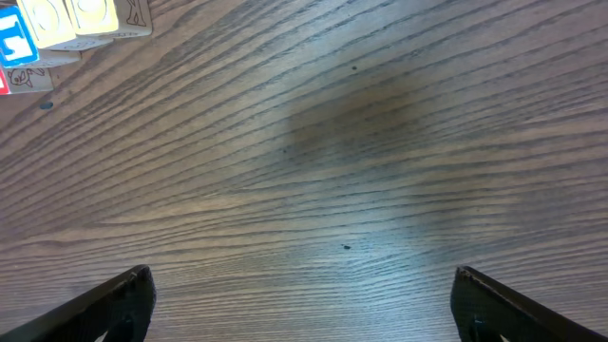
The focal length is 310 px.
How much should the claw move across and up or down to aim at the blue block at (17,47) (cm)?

left: 17.2 and up: 6.1

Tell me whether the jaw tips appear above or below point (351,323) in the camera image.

above

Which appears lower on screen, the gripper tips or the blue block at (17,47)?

the gripper tips

